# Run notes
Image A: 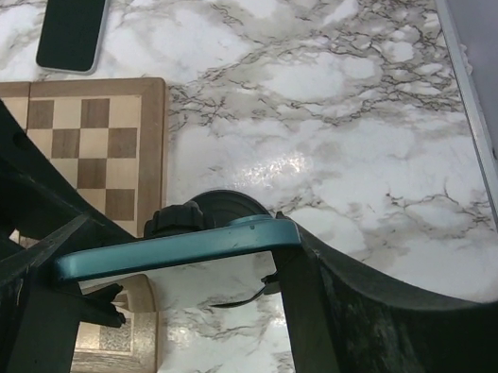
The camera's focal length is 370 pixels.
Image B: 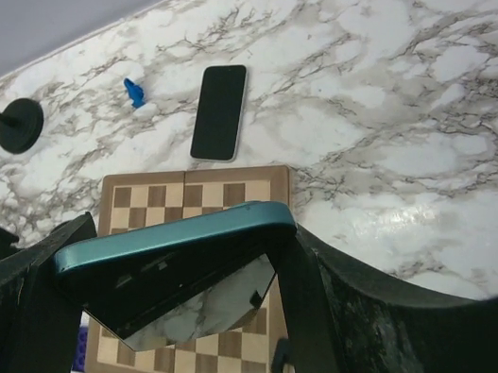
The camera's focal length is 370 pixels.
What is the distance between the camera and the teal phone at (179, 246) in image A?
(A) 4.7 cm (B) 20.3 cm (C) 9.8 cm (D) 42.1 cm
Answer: (C) 9.8 cm
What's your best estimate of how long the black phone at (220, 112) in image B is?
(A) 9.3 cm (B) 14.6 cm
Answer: (B) 14.6 cm
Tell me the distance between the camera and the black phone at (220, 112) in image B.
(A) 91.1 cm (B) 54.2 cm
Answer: (B) 54.2 cm
